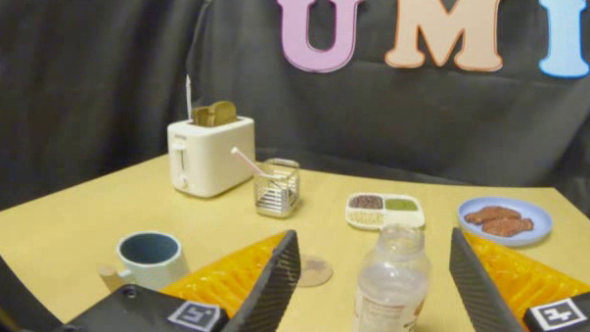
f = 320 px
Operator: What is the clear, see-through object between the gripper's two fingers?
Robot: A bottle
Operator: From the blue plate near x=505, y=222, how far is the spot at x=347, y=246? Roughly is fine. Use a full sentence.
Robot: The distance from the blue plate near x=505, y=222 to the spot at x=347, y=246 is 304 mm.
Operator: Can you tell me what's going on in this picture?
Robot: A gripper with orange-lined fingers reaches around a clear bottle on a table set with kitchen and food items, in front of a dark curtain with colourful letters.
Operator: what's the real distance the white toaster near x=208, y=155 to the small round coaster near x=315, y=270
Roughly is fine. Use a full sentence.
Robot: The straight-line distance between the white toaster near x=208, y=155 and the small round coaster near x=315, y=270 is 355 mm.
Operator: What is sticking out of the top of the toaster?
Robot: Slices of bread are sticking out of the toaster.
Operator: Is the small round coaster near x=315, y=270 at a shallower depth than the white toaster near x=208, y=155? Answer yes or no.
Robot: yes
